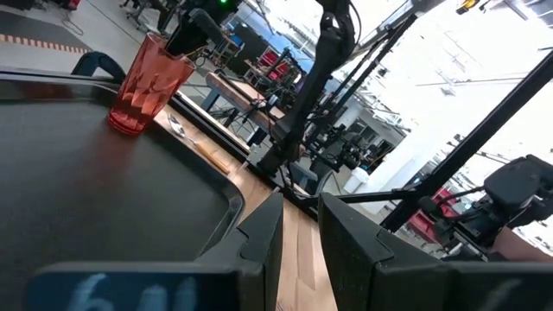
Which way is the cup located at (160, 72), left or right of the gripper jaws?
left
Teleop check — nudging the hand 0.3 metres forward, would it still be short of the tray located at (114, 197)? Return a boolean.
false
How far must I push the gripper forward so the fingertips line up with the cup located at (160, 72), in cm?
37 centimetres
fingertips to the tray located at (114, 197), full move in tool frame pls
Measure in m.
left 0.21 metres / down 0.11 metres / forward 0.21 metres
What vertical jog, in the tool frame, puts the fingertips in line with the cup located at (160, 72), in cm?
up 3 centimetres
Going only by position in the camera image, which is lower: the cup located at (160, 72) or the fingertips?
the fingertips
